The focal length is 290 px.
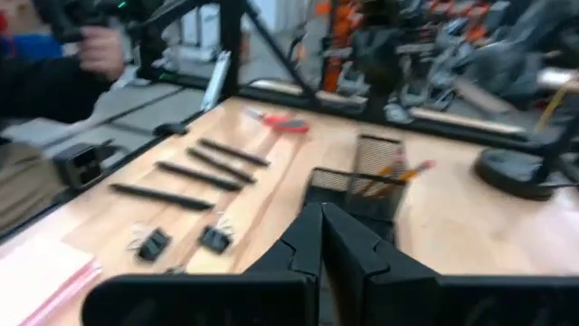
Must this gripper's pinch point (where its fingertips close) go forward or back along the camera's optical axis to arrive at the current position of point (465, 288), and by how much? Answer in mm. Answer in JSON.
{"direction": "back", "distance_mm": 75}

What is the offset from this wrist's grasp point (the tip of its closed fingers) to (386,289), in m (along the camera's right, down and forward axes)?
(0.005, 0.002, -0.061)

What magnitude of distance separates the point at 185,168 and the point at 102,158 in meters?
0.106

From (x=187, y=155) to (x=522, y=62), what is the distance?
0.501 m

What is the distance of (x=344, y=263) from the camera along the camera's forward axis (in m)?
0.072

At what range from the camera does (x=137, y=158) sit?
0.447 m

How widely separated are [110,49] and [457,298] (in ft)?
1.753

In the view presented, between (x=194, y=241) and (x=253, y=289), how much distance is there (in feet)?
1.023

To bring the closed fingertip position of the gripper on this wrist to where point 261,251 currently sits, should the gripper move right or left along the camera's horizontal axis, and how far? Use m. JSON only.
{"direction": "left", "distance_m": 0.043}

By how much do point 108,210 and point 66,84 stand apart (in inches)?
9.77

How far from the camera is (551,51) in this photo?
1.292 feet

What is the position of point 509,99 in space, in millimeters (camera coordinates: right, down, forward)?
(303, -90, 402)

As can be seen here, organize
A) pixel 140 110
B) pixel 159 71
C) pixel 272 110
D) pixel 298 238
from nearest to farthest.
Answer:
pixel 298 238 < pixel 272 110 < pixel 159 71 < pixel 140 110

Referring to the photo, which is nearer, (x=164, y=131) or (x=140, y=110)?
(x=164, y=131)

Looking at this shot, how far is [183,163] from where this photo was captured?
1.474 feet

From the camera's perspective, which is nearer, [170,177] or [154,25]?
[170,177]

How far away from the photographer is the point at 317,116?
2.186ft

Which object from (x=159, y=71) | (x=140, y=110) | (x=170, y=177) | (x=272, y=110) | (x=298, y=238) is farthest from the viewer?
(x=140, y=110)

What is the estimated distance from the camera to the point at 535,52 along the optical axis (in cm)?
38.9

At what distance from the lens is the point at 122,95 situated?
2.658m

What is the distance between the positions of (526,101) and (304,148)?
0.333 metres

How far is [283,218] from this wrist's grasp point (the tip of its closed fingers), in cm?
26.4

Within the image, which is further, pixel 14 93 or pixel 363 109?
pixel 363 109

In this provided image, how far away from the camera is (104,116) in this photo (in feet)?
7.430

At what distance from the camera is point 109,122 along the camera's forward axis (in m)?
2.193

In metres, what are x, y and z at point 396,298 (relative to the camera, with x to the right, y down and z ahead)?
(0.016, 0.020, 0.044)

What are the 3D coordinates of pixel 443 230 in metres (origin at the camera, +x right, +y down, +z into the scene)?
(0.200, 0.087, 0.381)
